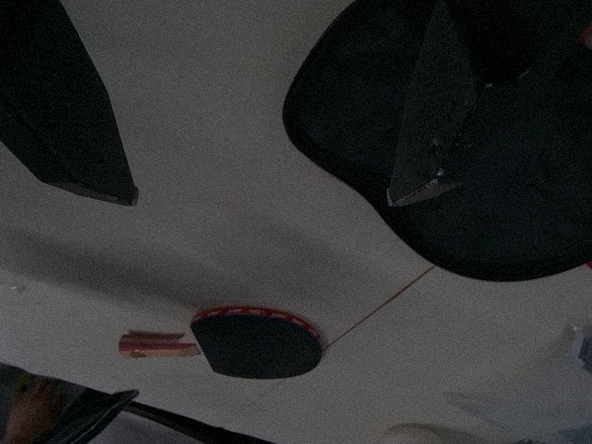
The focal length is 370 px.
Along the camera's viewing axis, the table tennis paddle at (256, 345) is 41 centimetres out.
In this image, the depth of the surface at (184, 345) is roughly 43 centimetres.
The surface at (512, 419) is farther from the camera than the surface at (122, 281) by 7 centimetres.
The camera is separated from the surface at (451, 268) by 30 centimetres.
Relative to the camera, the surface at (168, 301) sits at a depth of 39 centimetres.
